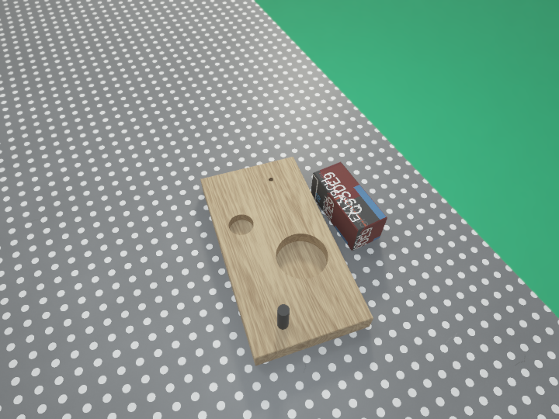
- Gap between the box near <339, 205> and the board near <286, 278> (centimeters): 0.4
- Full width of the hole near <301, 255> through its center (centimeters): 4.1
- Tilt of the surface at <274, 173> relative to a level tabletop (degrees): 0
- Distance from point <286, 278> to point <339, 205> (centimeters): 7.4
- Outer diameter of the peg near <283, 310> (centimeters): 0.8
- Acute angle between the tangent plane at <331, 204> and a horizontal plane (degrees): 89
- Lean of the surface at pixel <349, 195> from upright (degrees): 90
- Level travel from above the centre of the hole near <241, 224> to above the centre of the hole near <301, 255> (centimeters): 5.7
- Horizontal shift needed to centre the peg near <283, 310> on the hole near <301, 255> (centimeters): 5.7
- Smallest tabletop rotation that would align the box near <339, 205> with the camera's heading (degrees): 29
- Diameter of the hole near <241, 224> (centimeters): 2.0
